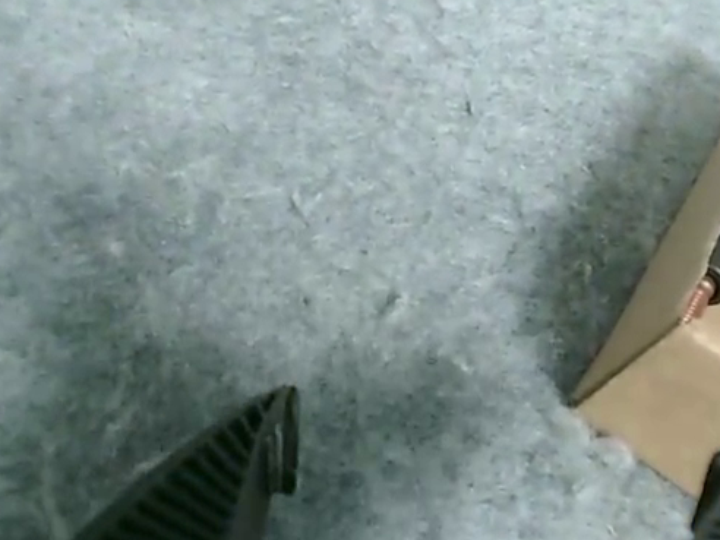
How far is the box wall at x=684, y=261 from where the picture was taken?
6.5 inches

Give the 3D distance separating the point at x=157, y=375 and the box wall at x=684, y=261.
5.3 inches

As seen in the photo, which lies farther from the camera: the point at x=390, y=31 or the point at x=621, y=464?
the point at x=390, y=31

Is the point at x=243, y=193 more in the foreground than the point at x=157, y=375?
no

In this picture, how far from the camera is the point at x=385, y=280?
7.4 inches

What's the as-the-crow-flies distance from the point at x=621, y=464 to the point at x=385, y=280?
3.1 inches

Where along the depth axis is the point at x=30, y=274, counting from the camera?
6.8 inches

